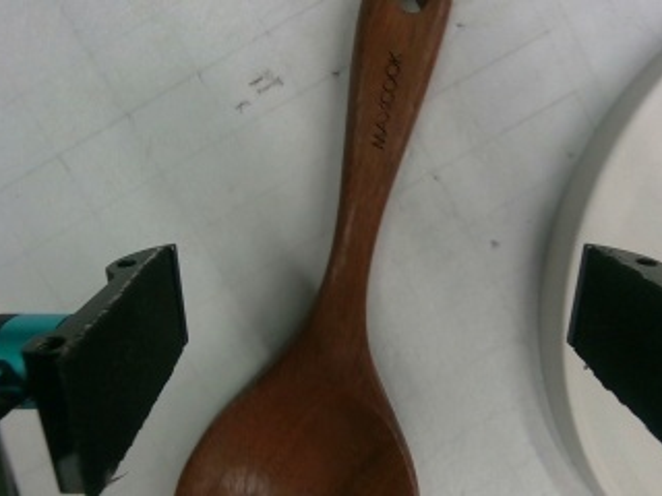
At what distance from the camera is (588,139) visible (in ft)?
0.426

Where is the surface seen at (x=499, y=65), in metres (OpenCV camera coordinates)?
(0.048, -0.052, 0.127)

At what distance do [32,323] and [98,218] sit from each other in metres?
0.065

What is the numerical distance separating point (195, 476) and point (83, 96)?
114mm

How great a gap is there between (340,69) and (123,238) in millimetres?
80

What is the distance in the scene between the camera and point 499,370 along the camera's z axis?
0.137 m

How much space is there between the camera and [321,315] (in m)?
0.127

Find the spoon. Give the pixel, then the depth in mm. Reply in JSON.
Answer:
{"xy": [358, 280], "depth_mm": 127}

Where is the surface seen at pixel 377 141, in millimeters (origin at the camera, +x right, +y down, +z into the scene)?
(12, -28, 119)

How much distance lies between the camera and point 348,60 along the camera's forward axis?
0.126m

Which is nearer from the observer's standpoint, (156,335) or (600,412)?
(156,335)

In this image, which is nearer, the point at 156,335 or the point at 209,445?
the point at 156,335

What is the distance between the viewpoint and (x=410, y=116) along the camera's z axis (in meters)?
0.119

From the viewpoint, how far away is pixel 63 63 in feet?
0.410

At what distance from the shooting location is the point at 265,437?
128mm

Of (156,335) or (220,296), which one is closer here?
(156,335)

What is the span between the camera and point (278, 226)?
0.131 metres

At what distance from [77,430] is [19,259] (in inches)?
3.68
